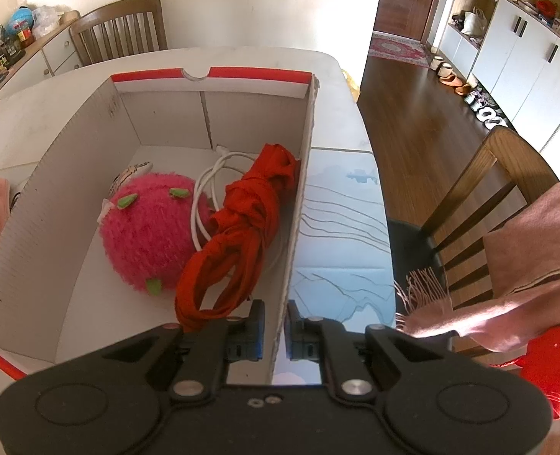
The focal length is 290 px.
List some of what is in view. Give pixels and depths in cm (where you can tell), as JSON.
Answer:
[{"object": "white cable", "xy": [196, 202]}, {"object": "red cloth", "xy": [241, 227], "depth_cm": 18.7}, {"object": "pink fuzzy ball", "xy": [150, 230], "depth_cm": 17.7}, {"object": "red-and-white box", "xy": [299, 207]}, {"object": "pink scarf", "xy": [510, 268], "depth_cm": 35.7}]

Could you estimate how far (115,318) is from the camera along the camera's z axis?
0.208m

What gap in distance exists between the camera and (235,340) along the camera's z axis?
90mm

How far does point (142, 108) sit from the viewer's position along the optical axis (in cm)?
26.0

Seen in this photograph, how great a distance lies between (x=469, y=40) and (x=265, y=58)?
2.307 meters

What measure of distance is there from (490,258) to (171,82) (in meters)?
0.547

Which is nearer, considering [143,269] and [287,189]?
[143,269]

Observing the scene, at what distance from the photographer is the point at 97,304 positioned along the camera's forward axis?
212 millimetres

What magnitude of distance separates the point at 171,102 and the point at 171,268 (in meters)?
0.170

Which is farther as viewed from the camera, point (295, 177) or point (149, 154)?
point (149, 154)

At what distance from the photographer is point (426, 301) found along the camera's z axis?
53.5 centimetres

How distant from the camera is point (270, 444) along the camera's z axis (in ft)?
0.132

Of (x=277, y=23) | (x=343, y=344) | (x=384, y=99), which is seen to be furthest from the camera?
(x=384, y=99)

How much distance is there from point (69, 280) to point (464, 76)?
2.691 m

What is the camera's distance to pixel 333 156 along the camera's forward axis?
310 mm

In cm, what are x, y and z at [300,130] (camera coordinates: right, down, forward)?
(2.0, -9.4, 26.8)

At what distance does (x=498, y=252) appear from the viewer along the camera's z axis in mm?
388

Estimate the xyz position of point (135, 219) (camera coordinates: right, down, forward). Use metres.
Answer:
(-0.098, -0.006, 0.176)
